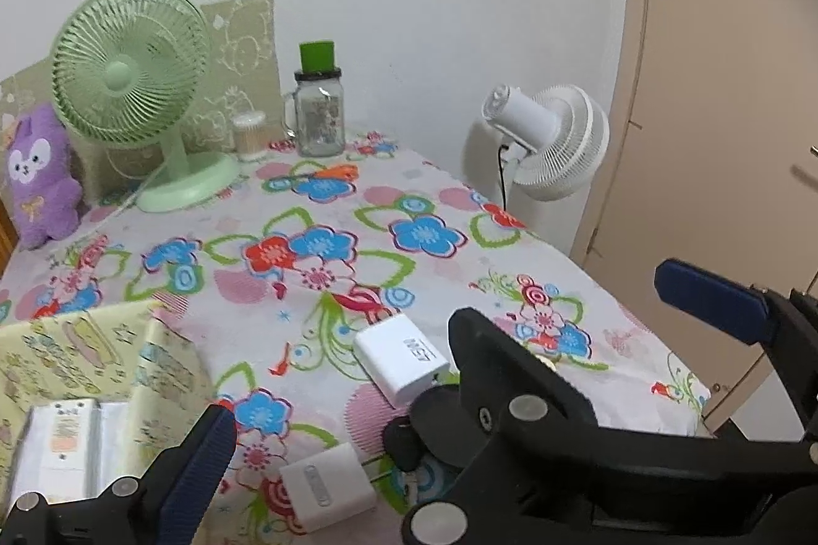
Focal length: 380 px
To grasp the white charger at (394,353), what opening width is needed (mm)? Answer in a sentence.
The white charger at (394,353) is approximately 47 millimeters in width.

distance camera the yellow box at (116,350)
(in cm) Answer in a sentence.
Looking through the camera, the yellow box at (116,350) is about 20.5 centimeters away.

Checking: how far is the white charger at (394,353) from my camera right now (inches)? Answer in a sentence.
From where the picture was taken, the white charger at (394,353) is about 10.1 inches away.

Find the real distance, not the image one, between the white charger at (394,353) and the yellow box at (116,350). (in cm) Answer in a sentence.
The white charger at (394,353) and the yellow box at (116,350) sit about 18.7 centimeters from each other.

